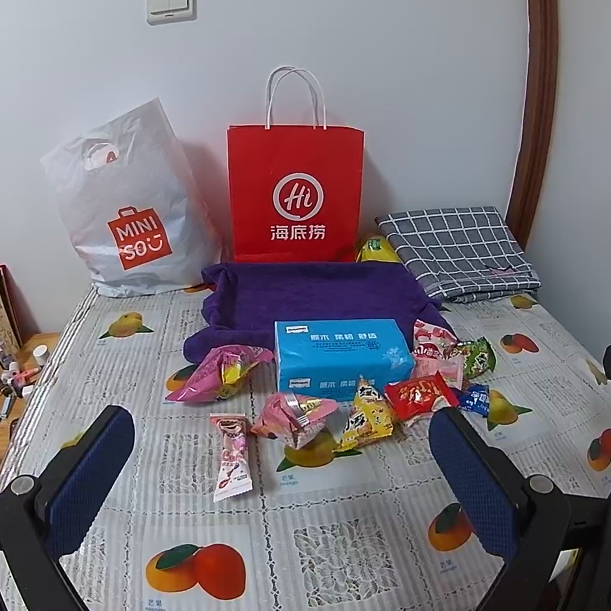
Query: Switching this landscape shot to portrait by rotating it 90 degrees to the right, is the pink-white stick packet at 233,448 above or below the blue tissue pack?
[A] above
[B] below
Result: A
Query: Suppose the blue tissue pack and the pink-white stick packet at 233,448 swapped spots. In the image, which side of the blue tissue pack would the pink-white stick packet at 233,448 then be on: right or left?
[A] left
[B] right
Result: B
